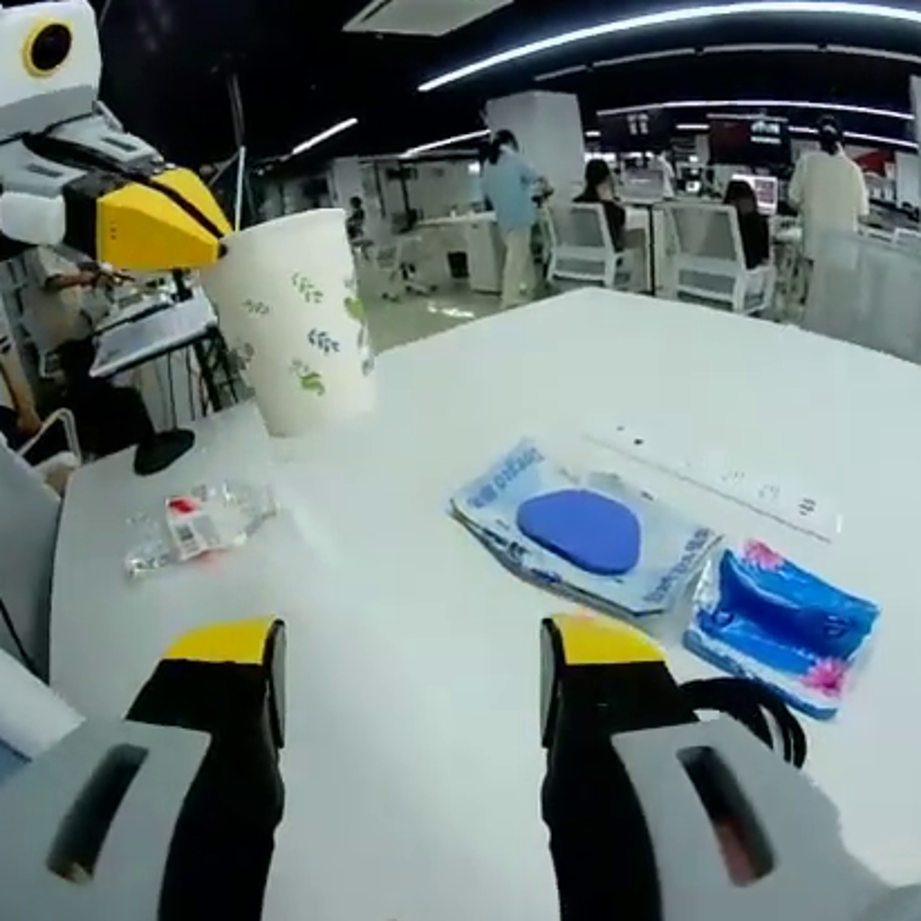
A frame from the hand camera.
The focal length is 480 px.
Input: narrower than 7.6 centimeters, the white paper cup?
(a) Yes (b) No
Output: (a)
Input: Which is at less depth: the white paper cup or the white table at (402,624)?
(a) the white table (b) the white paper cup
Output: (b)
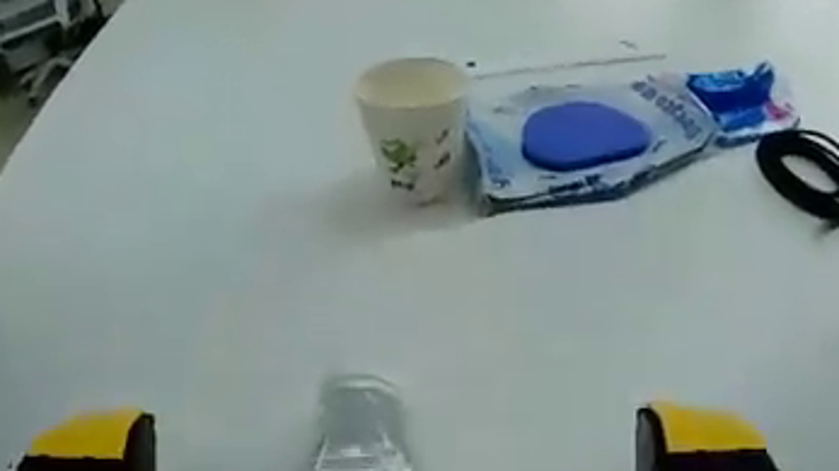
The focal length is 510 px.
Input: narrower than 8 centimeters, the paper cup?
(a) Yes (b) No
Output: (a)
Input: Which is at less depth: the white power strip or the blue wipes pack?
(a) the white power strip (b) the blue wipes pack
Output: (b)
